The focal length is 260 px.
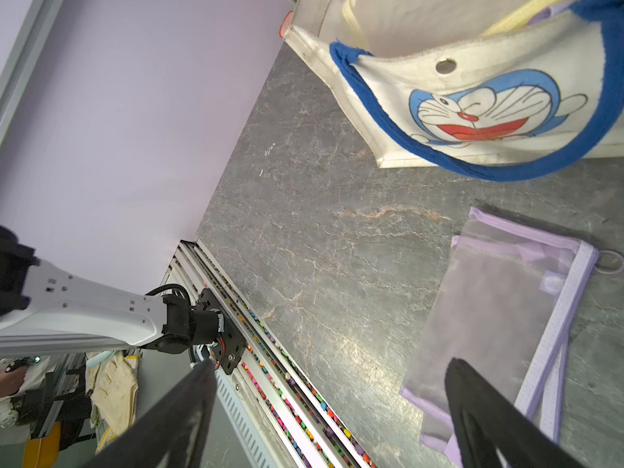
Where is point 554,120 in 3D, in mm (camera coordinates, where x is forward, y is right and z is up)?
(198, 197, 86)

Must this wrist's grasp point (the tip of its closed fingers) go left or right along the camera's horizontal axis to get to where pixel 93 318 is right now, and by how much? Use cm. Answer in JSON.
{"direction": "left", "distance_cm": 28.8}

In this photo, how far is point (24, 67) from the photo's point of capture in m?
0.463

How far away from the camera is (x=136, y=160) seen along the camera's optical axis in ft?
2.088

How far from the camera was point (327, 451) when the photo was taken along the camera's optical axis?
36.9cm

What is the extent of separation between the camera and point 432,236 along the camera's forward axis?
0.338 metres

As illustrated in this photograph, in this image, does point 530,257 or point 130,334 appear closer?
point 530,257

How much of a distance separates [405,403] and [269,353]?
264 mm

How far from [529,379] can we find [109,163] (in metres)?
0.809

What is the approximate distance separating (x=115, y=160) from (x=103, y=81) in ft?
0.488

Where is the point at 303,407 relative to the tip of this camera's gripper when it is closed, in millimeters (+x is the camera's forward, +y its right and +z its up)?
(321, -19, -204)

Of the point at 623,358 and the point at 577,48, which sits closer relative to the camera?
the point at 577,48

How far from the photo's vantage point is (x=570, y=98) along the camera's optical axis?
0.175 m

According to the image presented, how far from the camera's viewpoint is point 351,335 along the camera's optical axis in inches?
14.96

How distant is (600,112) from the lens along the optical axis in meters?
0.154

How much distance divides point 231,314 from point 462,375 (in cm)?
53.9

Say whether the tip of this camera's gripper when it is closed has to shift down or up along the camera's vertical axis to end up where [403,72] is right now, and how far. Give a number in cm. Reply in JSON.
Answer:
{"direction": "up", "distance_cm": 15.8}

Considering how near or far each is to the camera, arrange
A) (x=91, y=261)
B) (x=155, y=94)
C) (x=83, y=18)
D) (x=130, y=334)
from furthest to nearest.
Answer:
1. (x=91, y=261)
2. (x=155, y=94)
3. (x=83, y=18)
4. (x=130, y=334)

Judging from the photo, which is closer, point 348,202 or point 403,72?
point 403,72

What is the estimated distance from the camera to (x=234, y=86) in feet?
2.208

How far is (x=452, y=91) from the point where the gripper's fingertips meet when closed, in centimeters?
20.0

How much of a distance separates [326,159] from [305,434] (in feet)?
1.378

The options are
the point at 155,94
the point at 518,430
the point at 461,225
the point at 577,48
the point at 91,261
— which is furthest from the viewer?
the point at 91,261

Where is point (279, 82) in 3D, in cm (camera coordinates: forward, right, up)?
(64.7, -7.6, 34.8)

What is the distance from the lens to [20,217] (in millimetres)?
576

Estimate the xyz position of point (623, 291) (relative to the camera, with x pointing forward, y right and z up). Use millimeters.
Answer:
(218, 281, -49)

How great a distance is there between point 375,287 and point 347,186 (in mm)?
166
